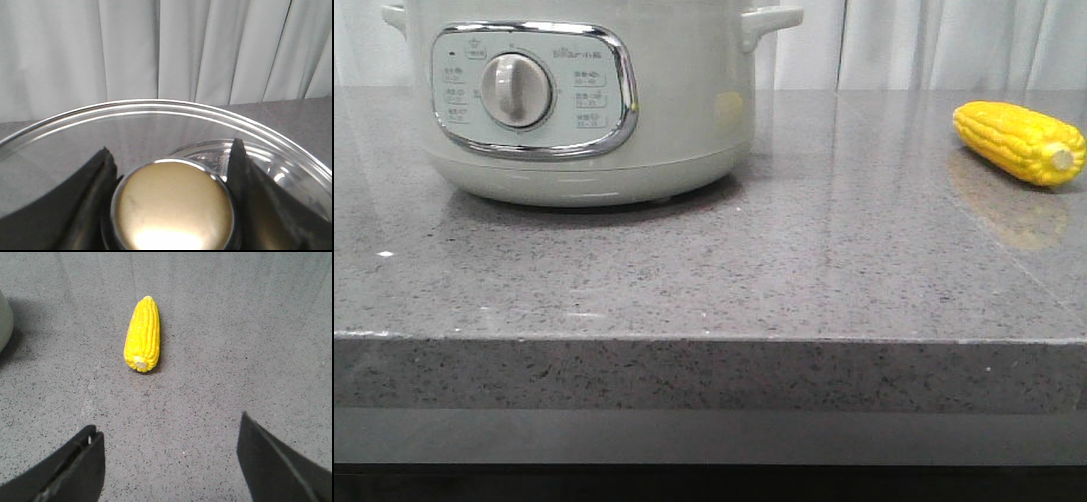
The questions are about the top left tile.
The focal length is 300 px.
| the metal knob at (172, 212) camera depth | 10 centimeters. |
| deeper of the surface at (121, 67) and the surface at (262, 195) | The surface at (121, 67). |
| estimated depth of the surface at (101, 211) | 10 centimeters. |
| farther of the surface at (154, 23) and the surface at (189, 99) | The surface at (189, 99). |
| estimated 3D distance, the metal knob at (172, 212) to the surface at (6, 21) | 58 centimeters. |
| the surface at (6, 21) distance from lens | 56 centimeters. |
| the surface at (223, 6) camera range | 61 centimeters. |
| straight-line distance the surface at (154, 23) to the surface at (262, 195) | 56 centimeters. |
